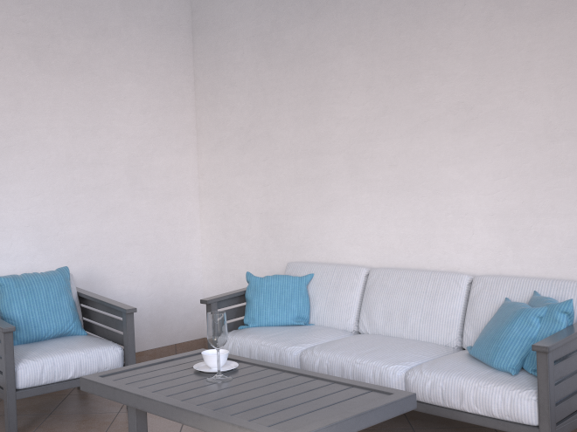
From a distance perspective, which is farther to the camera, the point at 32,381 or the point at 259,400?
the point at 32,381

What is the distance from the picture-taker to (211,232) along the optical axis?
19.2 ft

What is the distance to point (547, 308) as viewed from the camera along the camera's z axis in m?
3.53

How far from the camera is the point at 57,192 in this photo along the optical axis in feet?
16.6

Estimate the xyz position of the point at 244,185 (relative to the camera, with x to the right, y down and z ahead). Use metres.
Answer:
(-0.32, -0.22, 5.58)

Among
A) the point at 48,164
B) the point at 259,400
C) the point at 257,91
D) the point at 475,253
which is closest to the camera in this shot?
the point at 259,400

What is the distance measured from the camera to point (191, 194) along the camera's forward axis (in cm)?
588

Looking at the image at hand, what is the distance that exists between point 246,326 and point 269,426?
6.76 feet

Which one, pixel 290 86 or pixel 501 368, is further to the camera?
pixel 290 86

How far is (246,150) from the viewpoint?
5.53 meters

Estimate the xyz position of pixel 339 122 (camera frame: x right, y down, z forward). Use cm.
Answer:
(32, -59, 493)

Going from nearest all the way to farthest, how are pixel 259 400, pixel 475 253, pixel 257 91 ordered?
pixel 259 400
pixel 475 253
pixel 257 91

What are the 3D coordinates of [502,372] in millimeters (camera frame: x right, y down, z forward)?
(937, 688, 3526)

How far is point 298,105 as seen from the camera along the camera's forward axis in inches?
203

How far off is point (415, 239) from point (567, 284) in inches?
39.7

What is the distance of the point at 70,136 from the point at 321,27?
5.96ft

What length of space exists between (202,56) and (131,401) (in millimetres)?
3346

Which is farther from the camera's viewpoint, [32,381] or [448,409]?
[32,381]

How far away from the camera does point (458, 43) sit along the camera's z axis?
4320mm

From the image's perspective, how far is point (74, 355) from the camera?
4228mm

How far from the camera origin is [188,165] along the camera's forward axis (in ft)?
19.2

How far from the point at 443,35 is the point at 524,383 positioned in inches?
78.1

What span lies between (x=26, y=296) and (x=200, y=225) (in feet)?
5.84
